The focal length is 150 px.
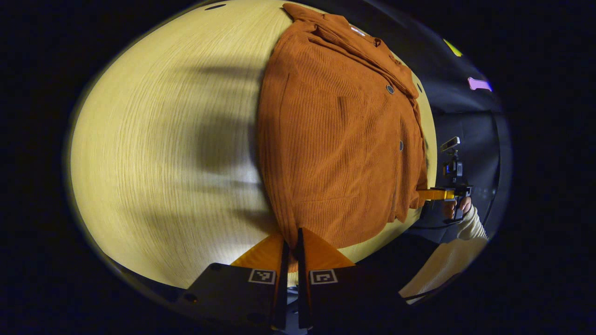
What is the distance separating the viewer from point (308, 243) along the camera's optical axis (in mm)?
108

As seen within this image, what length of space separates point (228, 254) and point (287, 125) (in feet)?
0.579

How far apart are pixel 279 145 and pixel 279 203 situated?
5.9 centimetres

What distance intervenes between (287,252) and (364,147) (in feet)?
0.598

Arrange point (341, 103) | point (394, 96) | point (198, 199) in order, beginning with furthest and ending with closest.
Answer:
1. point (394, 96)
2. point (341, 103)
3. point (198, 199)

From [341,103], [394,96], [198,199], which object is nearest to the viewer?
[198,199]

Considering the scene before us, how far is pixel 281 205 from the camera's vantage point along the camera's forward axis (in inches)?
5.19

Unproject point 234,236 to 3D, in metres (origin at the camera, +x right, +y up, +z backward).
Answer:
(-0.068, -0.081, -0.138)

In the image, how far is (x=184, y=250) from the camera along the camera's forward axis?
4.31 inches

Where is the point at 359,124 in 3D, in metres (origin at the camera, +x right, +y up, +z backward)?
(0.088, 0.073, -0.186)

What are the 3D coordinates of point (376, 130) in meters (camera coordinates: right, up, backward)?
(0.128, 0.074, -0.206)

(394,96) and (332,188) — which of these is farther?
(394,96)

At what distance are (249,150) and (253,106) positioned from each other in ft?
0.168

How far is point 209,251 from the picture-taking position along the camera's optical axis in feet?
0.407

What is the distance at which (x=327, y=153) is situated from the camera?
15.6 cm

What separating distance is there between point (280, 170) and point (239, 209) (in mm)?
61

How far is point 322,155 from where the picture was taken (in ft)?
0.506

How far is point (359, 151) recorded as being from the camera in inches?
7.54

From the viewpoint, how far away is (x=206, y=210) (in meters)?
0.123

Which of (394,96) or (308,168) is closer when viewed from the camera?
(308,168)

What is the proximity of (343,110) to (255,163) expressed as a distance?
126 millimetres

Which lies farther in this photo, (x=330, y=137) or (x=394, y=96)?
(x=394, y=96)

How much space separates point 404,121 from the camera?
0.860ft
